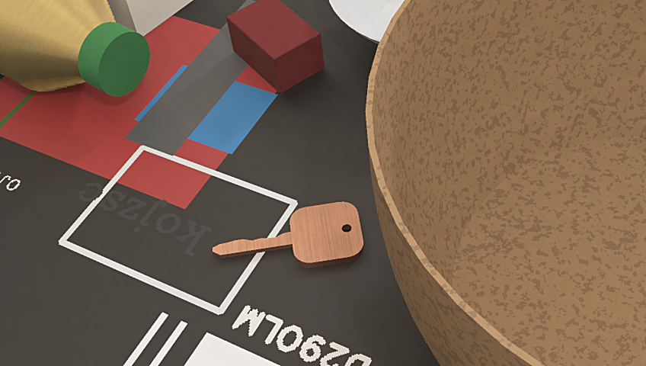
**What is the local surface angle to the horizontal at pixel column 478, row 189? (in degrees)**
61

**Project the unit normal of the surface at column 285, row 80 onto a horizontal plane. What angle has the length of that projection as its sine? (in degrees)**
90

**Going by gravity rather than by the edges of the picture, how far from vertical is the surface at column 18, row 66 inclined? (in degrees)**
2

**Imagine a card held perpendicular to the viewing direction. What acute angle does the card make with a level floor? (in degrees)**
40

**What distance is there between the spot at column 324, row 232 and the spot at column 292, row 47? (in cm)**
9.4

